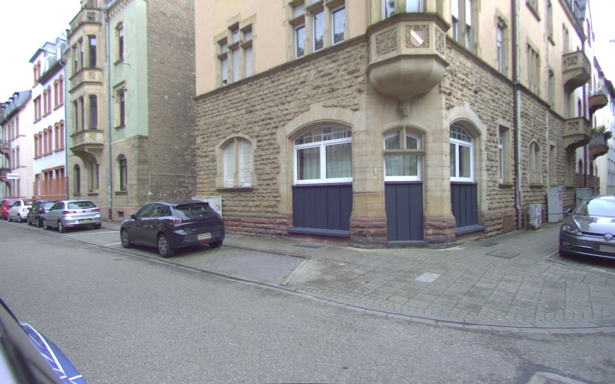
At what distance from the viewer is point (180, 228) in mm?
8004

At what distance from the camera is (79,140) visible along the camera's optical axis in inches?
779

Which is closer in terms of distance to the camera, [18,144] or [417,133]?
[417,133]

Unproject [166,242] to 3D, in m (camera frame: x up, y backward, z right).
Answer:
(-1.26, -8.04, -3.42)

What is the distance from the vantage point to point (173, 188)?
18196 mm

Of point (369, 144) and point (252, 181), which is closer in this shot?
point (369, 144)

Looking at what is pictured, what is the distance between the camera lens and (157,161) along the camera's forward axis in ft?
57.5

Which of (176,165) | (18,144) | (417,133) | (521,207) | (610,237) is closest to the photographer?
(610,237)

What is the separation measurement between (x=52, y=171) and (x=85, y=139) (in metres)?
11.5

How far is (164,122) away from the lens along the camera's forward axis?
58.6 feet

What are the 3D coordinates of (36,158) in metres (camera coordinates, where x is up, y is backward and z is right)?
(3.12, -31.29, -26.05)

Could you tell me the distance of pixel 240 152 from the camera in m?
11.6

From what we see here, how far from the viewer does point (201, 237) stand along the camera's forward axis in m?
8.34

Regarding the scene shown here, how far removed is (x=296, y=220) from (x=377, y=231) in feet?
9.38

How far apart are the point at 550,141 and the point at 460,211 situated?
10.7m

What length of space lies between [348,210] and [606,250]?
17.9ft

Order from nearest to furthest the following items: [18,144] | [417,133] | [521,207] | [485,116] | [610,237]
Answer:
[610,237] < [417,133] < [485,116] < [521,207] < [18,144]

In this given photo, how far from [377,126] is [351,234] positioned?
277cm

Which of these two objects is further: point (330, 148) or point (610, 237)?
point (330, 148)

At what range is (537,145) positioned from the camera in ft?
46.4

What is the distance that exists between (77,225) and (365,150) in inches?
540

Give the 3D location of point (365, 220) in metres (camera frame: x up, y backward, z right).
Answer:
(-0.74, -8.16, 1.61)

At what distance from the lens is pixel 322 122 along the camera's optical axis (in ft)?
30.1
